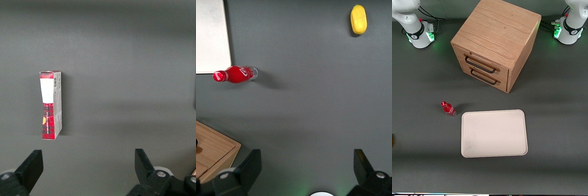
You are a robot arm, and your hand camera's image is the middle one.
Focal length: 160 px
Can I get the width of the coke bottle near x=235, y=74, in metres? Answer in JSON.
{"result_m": 0.052}

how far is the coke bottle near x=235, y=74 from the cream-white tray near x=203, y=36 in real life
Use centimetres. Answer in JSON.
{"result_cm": 24.2}

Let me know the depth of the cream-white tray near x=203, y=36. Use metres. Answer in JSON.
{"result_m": 0.543}

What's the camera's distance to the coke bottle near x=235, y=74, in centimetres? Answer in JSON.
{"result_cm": 44.2}

